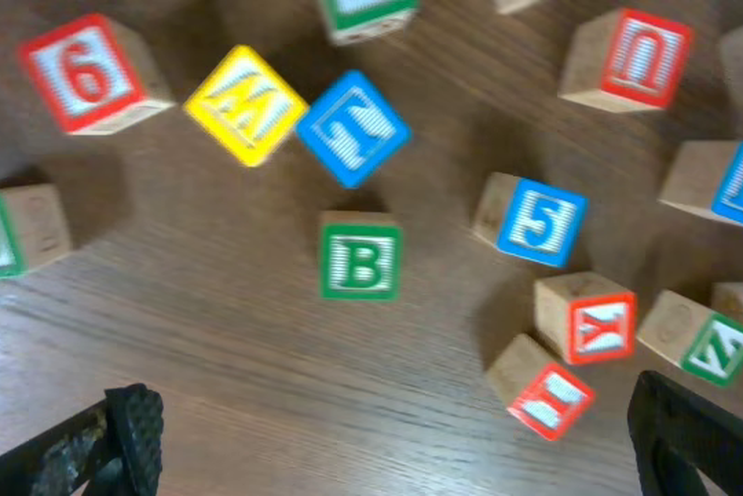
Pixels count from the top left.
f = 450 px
**Check whether the width of the blue-topped block seen at (355, 131) is under 70 mm.**
yes

